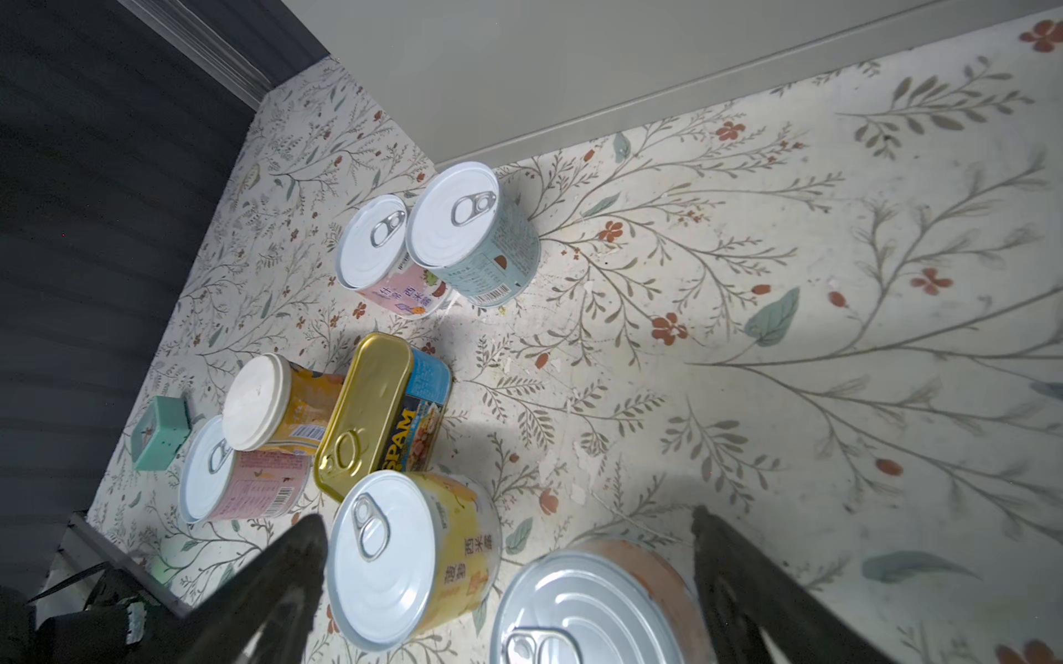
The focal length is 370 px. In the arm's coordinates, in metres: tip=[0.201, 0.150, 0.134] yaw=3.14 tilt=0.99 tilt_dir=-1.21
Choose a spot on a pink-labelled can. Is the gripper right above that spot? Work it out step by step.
Pink-labelled can: at (234, 485)
Where the gripper would land: (623, 519)
Gap right in the image ≈ -0.269 m
Gap up in the image ≈ 0.022 m
Image right, in the arm's axes = (cos(yaw), sin(yaw)) = (cos(3.14), sin(3.14)) = (-1.000, 0.002)
Image up, in the arm's axes = (-sin(yaw), cos(yaw)) = (-0.002, -1.000)
Move = gap right * image right + gap up * image up = -0.269 * (-1.000, 0.002) + 0.022 * (-0.002, -1.000) = (0.269, -0.023) m
New position = tip + move = (0.201, 0.150) + (0.269, -0.023) = (0.470, 0.127) m
Length of the move = sqrt(0.269^2 + (-0.023)^2) = 0.270 m
Lined up (within 0.02 m)? 0.270 >= 0.02, so no
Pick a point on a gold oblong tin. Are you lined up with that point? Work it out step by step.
Gold oblong tin: at (382, 365)
Where the gripper would land: (623, 519)
Gap right in the image ≈ -0.137 m
Gap up in the image ≈ 0.088 m
Image right, in the arm's axes = (cos(yaw), sin(yaw)) = (cos(3.14), sin(3.14)) = (-1.000, 0.002)
Image up, in the arm's axes = (-sin(yaw), cos(yaw)) = (-0.002, -1.000)
Move = gap right * image right + gap up * image up = -0.137 * (-1.000, 0.002) + 0.088 * (-0.002, -1.000) = (0.137, -0.088) m
New position = tip + move = (0.201, 0.150) + (0.137, -0.088) = (0.338, 0.062) m
Length of the move = sqrt(0.137^2 + (-0.088)^2) = 0.163 m
Lined up (within 0.02 m)? 0.163 >= 0.02, so no
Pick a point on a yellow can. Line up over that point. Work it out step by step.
Yellow can: at (415, 543)
Where the gripper would land: (623, 519)
Gap right in the image ≈ -0.088 m
Gap up in the image ≈ -0.008 m
Image right, in the arm's axes = (cos(yaw), sin(yaw)) = (cos(3.14), sin(3.14)) = (-1.000, 0.002)
Image up, in the arm's axes = (-sin(yaw), cos(yaw)) = (-0.002, -1.000)
Move = gap right * image right + gap up * image up = -0.088 * (-1.000, 0.002) + (-0.008) * (-0.002, -1.000) = (0.088, 0.008) m
New position = tip + move = (0.201, 0.150) + (0.088, 0.008) = (0.289, 0.158) m
Length of the move = sqrt(0.088^2 + 0.008^2) = 0.088 m
Lined up already (within 0.02 m)? 0.088 >= 0.02, so no
